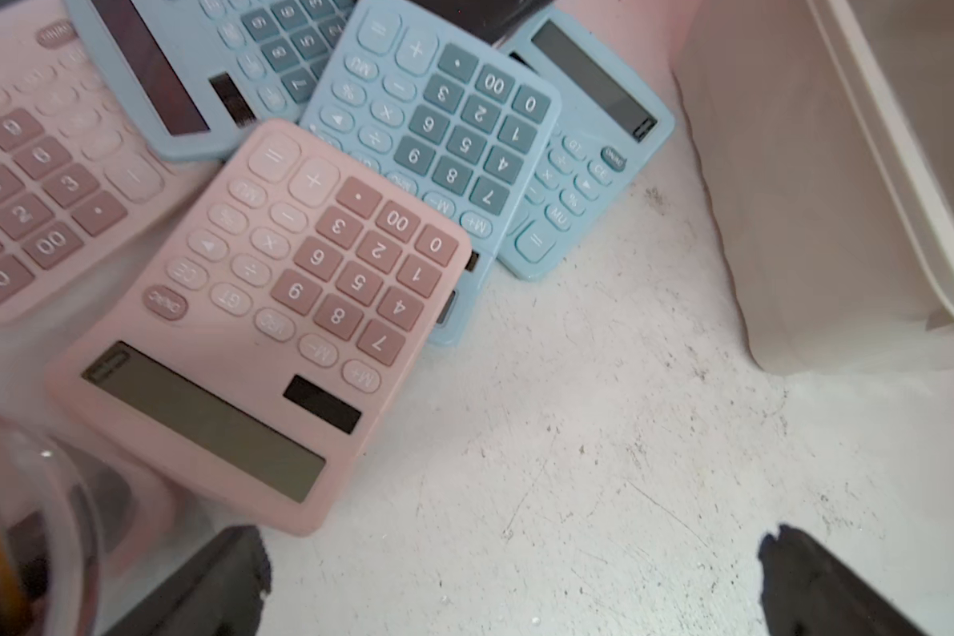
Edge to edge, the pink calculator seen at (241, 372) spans 11.8 centimetres.
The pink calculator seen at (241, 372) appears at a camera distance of 22.5 centimetres.
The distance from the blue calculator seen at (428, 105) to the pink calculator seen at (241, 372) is 14.9 centimetres.
